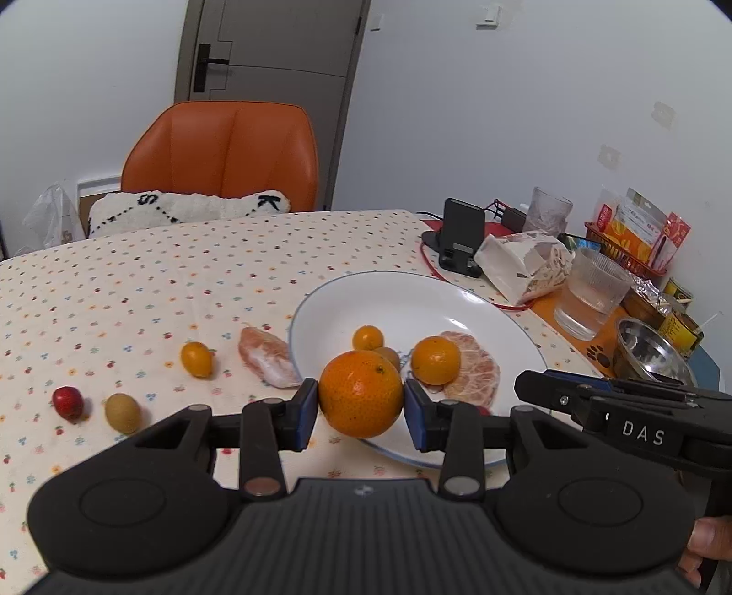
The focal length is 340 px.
[request] With focus locked on the big orange at [359, 389], does the bright orange fruit at [435, 356] sit in front of the focus or behind the focus?
[reply] behind the focus
[request] If a cord tied at the lens exactly reached the big orange at [359, 389], would it be too short for the bright orange fruit at [435, 356]?
[reply] yes
